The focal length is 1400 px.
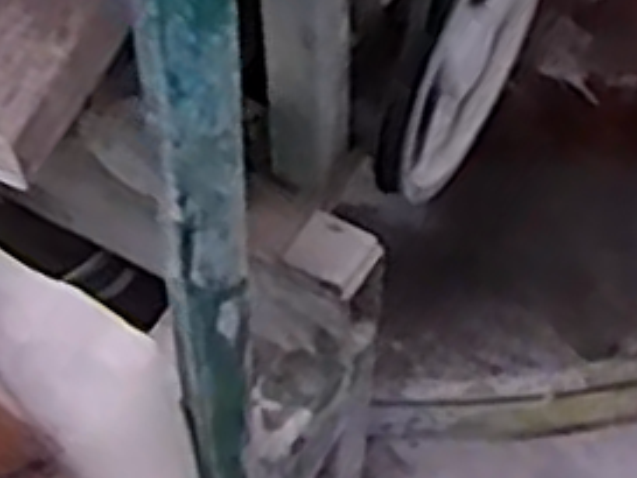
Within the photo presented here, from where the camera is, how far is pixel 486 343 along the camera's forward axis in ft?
4.62

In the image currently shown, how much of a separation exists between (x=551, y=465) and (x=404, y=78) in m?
0.60

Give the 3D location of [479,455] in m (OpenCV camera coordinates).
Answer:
(0.154, 0.208, 1.327)

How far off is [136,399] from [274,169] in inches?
6.94

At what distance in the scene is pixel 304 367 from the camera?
3.113ft

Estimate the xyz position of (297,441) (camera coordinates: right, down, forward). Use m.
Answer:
(-0.014, 0.136, 0.933)

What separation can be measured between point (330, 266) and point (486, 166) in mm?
572

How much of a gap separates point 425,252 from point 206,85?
0.90 metres

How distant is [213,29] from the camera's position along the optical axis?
1.744 feet

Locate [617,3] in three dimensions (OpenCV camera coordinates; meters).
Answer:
(0.277, -0.217, 1.313)

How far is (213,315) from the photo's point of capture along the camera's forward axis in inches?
26.43

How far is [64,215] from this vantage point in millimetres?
965

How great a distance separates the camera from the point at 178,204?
0.58m

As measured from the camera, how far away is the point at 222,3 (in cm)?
52.6

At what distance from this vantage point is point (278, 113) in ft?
2.77

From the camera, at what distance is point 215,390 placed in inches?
28.29
